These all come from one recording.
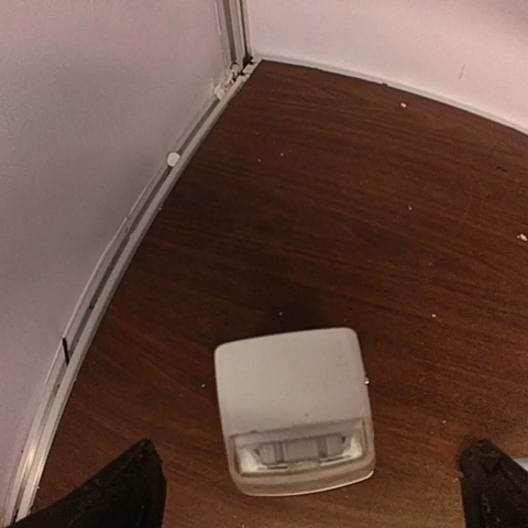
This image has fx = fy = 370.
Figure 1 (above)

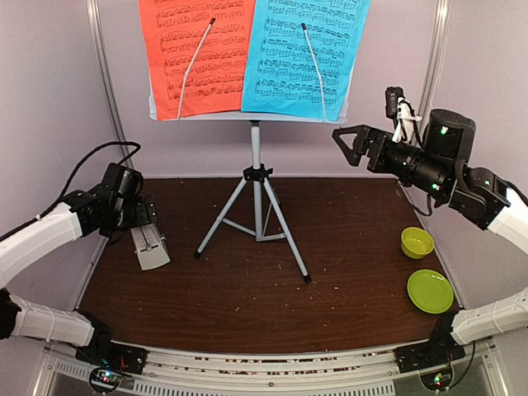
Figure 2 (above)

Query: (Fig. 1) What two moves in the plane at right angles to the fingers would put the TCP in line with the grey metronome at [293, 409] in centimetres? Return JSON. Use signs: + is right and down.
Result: {"right_cm": -0.5, "down_cm": -2.1}
